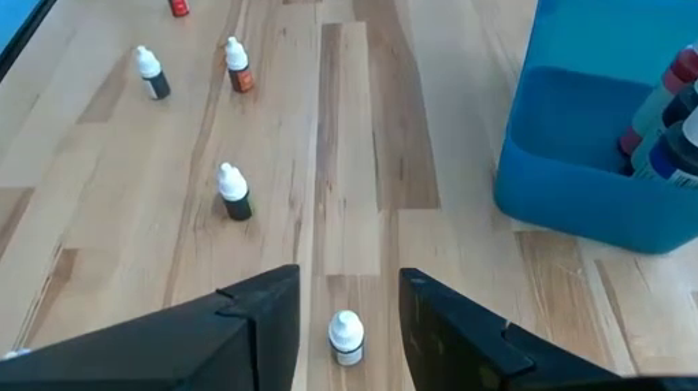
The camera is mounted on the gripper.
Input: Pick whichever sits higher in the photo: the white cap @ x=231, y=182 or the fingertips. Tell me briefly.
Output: The white cap @ x=231, y=182 is higher in the photo.
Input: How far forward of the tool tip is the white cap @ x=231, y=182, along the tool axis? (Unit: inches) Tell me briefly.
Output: About 7.0 inches, forward only.
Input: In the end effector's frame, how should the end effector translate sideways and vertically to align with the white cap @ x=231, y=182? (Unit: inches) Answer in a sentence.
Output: Shift 2.5 inches left and 1.1 inches down.
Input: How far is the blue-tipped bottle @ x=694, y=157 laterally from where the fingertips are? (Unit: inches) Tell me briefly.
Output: Maybe 6.8 inches right.
